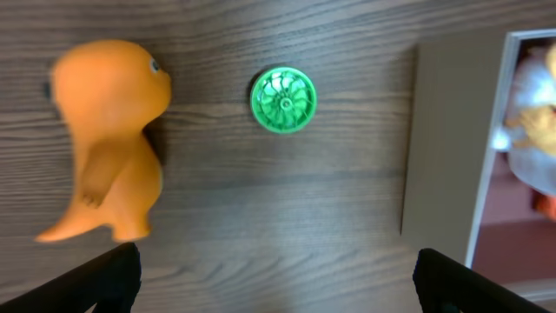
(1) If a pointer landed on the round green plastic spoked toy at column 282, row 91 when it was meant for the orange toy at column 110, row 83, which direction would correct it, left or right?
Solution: Left
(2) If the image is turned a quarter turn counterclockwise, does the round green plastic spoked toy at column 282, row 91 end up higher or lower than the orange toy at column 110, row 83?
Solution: Higher
